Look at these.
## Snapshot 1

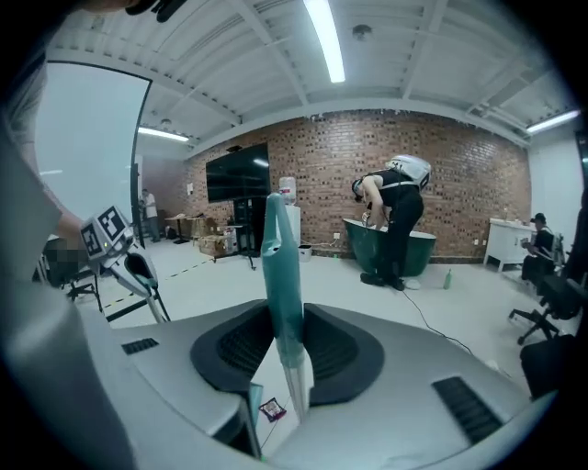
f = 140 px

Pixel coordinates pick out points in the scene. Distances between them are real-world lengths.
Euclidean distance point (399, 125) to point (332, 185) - 1.46 m
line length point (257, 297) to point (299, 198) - 1.63 m
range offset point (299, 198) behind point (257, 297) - 1.02 m
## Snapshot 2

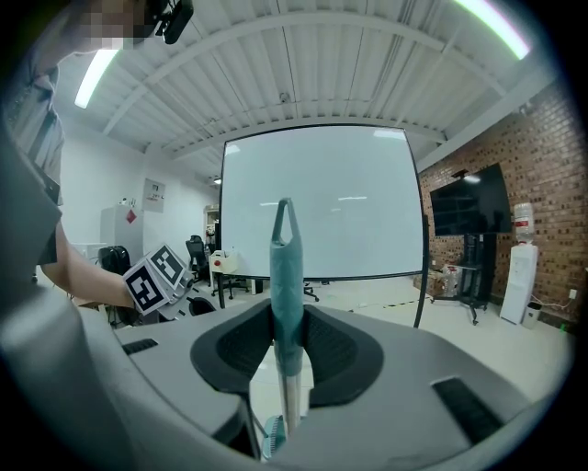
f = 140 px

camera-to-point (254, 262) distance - 0.72 m
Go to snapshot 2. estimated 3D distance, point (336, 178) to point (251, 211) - 0.48 m
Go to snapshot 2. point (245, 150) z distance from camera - 0.74 m
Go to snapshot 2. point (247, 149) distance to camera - 0.74 m
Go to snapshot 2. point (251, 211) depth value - 0.73 m
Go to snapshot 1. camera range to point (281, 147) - 2.19 m
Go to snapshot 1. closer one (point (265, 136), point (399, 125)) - point (399, 125)
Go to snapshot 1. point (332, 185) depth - 2.03 m
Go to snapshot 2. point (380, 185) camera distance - 0.63 m
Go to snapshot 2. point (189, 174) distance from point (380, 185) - 3.72 m
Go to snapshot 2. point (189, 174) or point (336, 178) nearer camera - point (336, 178)
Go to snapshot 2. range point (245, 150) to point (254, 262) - 0.65 m
